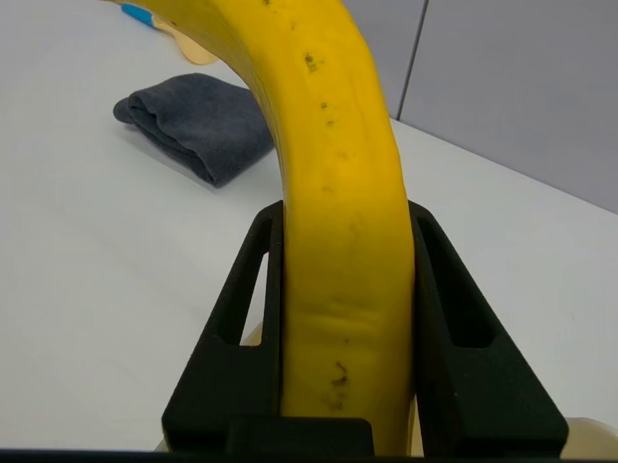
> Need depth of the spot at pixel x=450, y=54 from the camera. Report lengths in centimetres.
35.5 centimetres
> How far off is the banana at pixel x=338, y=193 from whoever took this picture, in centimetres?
8.0 centimetres
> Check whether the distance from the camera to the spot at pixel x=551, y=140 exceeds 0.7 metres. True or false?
False
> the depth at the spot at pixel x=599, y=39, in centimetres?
28.8 centimetres
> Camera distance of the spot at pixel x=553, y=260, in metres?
0.329 metres
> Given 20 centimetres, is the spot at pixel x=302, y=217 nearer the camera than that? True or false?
True
